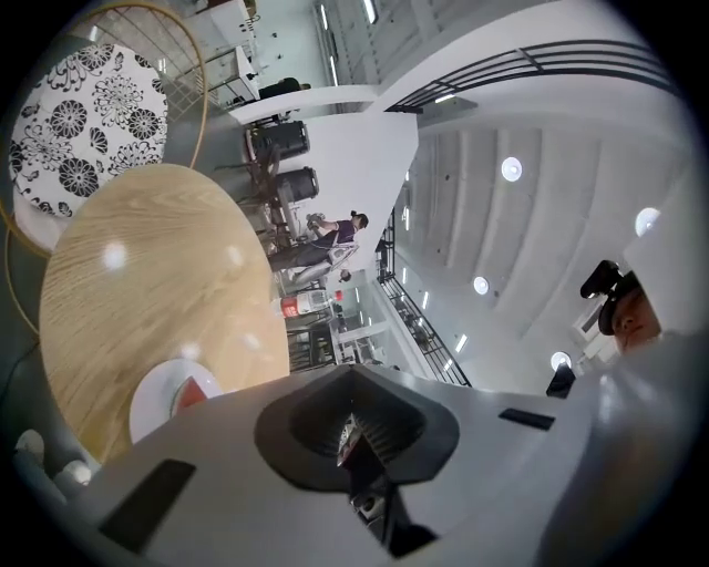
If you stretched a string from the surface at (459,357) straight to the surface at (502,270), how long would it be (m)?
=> Approximately 3.047 m.
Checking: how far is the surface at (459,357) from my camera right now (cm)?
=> Approximately 471.7 cm.
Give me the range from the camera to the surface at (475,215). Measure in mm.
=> Approximately 3907 mm.
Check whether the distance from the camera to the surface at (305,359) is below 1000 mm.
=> No.
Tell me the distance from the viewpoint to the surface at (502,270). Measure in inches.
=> Approximately 138.2 in.
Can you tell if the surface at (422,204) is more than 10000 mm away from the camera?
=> No.
